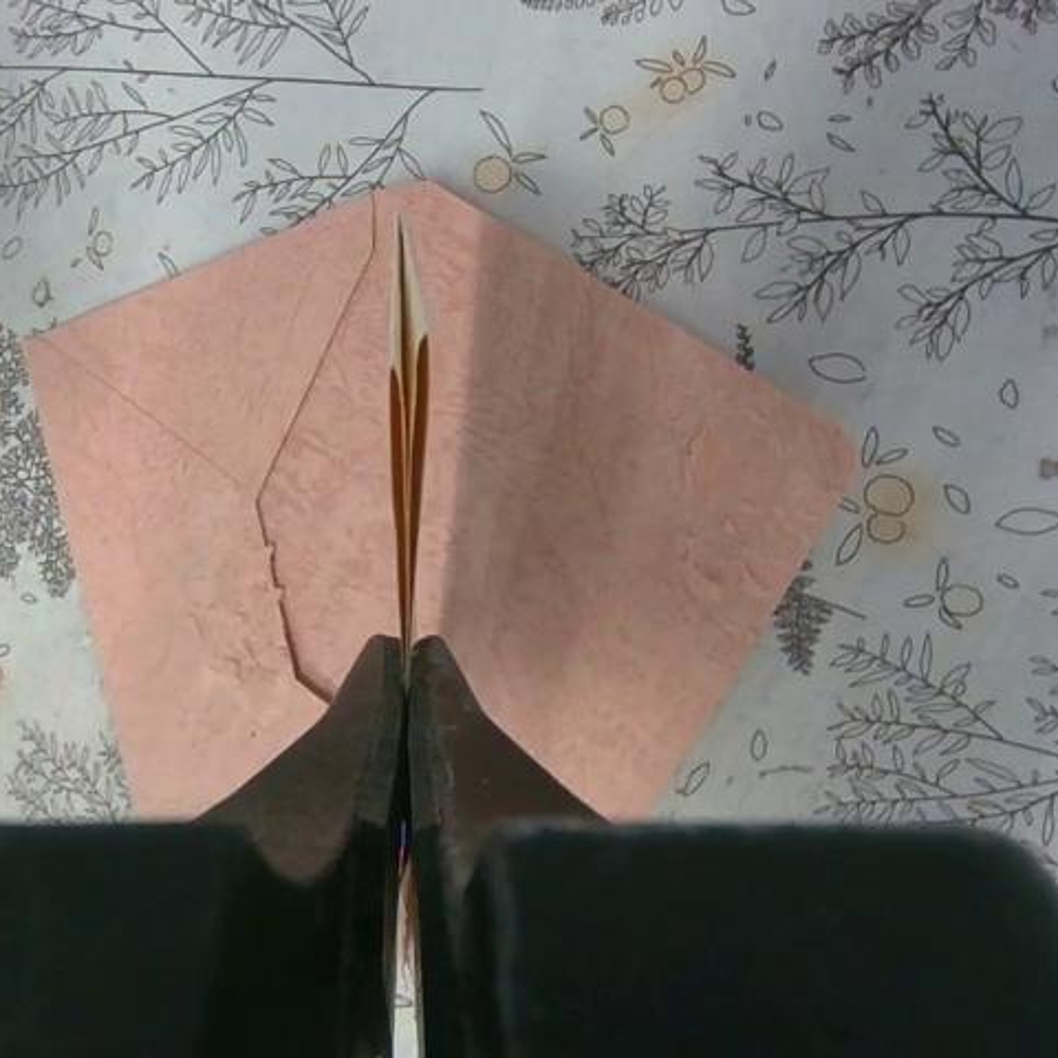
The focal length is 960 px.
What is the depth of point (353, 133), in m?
0.218
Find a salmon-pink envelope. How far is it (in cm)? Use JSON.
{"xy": [633, 479], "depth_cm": 20.1}
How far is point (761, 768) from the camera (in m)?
0.200
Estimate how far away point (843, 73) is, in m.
0.182
